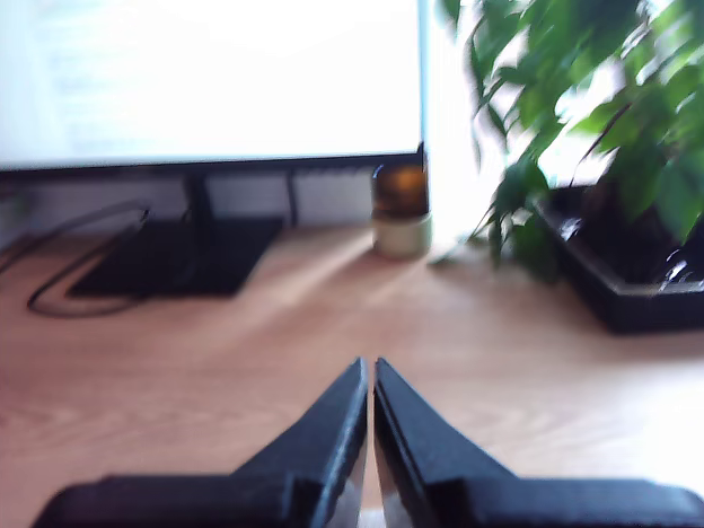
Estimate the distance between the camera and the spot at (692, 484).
About 261 millimeters
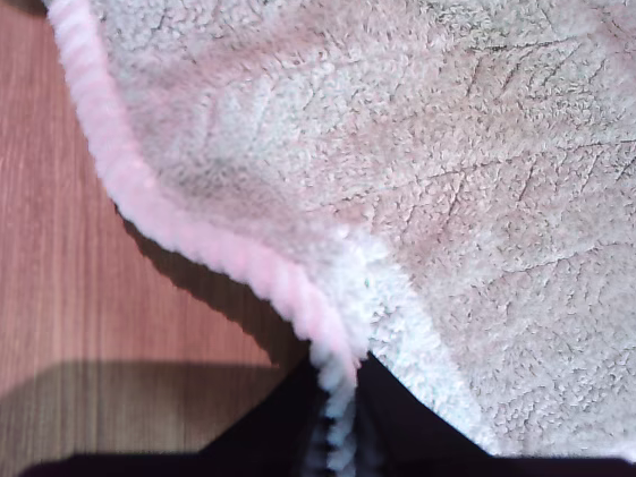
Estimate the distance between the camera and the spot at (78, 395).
About 133 millimeters
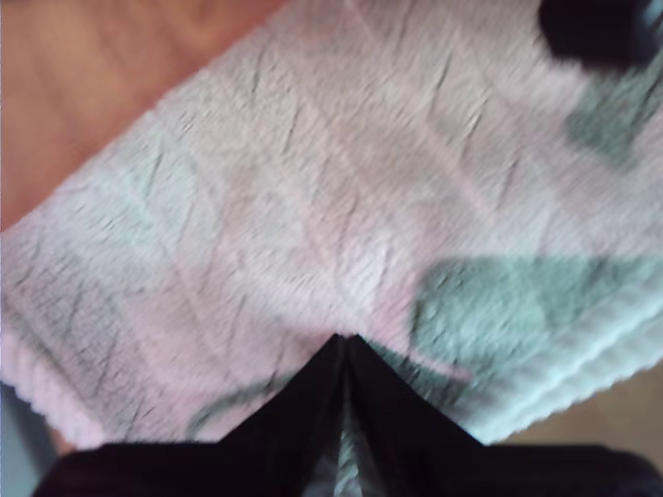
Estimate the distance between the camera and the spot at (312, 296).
About 133 millimeters
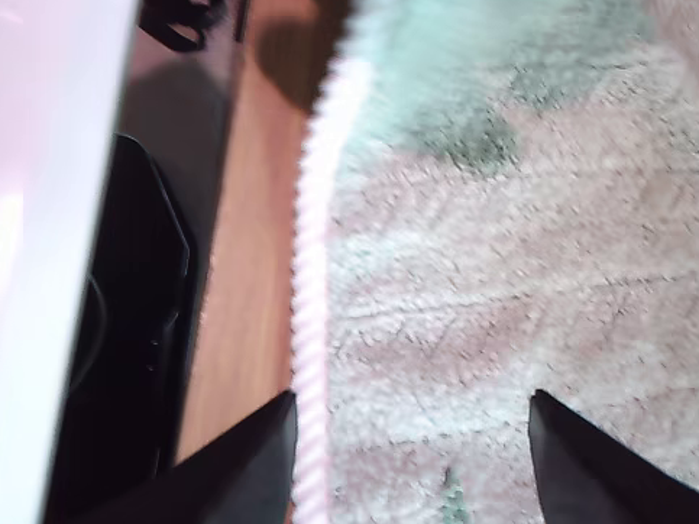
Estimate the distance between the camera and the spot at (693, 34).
About 274 millimeters
